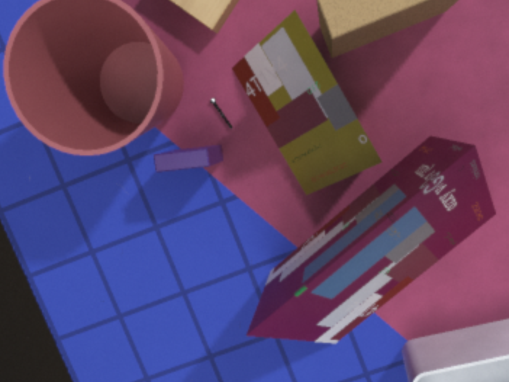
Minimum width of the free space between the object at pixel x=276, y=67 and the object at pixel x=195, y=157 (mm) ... 35 millimetres
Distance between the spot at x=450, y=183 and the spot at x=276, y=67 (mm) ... 151 millimetres
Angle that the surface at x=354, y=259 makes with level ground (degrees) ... 63 degrees
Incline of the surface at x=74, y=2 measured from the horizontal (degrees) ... 82 degrees
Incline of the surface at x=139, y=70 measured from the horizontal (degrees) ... 0 degrees
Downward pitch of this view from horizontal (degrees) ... 81 degrees
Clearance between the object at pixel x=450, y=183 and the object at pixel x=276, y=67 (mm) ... 15 millimetres
